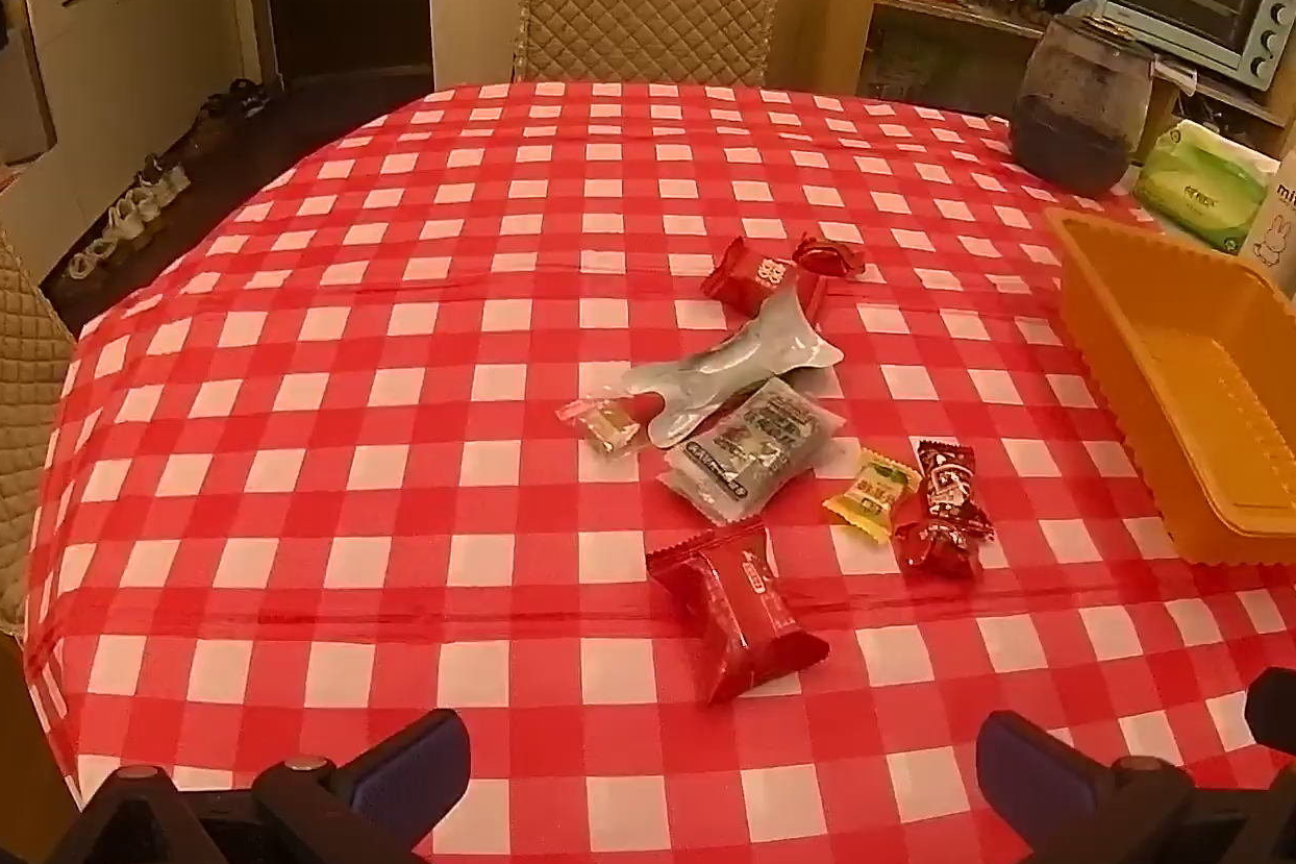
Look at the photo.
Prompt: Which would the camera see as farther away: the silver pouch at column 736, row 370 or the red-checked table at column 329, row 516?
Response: The silver pouch is more distant.

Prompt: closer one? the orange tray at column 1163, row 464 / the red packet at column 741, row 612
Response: Should be the red packet.

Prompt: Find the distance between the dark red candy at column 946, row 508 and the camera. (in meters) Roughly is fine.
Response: It's 0.34 meters away.

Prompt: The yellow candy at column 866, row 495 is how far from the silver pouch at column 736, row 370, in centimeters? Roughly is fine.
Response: Somewhere around 9 centimeters.

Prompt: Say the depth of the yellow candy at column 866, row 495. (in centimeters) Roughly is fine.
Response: Around 34 centimeters.

